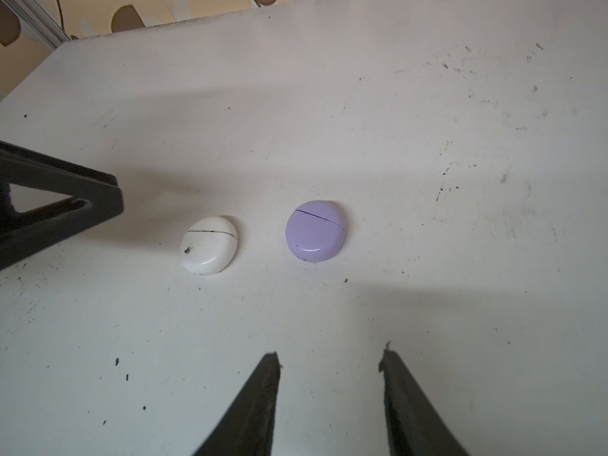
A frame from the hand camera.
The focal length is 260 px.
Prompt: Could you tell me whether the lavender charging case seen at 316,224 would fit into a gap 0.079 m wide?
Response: yes

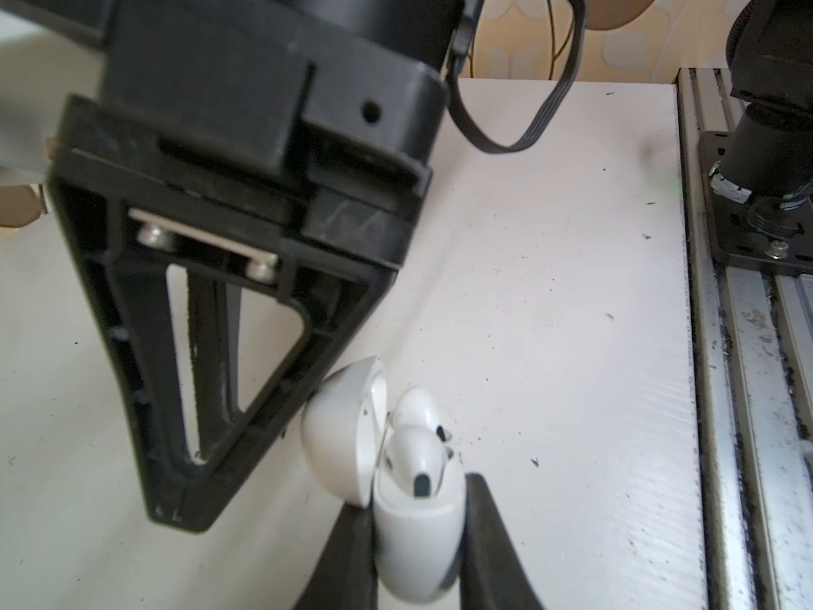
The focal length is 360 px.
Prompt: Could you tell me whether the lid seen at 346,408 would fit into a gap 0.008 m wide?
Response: no

